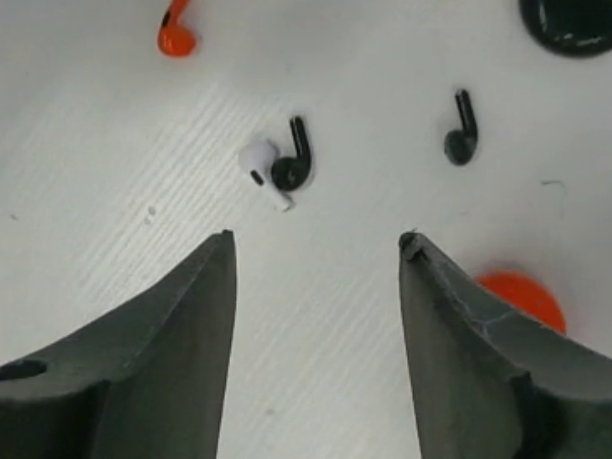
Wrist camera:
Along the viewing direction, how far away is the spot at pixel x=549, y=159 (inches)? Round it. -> About 11in from the camera.
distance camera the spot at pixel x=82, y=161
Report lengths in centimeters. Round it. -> 30cm.
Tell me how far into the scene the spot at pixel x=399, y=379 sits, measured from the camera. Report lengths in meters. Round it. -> Approximately 0.29m.
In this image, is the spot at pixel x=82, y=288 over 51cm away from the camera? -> no
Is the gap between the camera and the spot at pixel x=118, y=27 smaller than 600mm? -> yes
